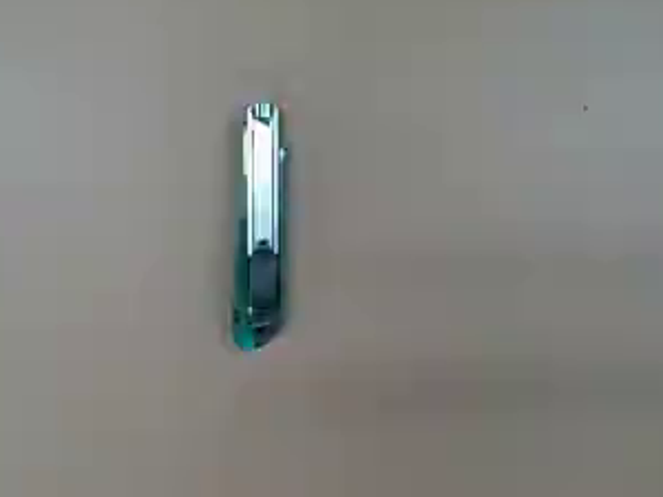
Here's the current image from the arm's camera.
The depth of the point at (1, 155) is 587mm.
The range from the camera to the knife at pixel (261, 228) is 600mm.
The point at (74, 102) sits 592mm from the camera.
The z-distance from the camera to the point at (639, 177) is 642mm.
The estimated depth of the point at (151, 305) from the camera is 606mm.
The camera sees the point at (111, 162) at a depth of 597mm.
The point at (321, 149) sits 615mm from the camera.
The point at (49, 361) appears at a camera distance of 599mm.
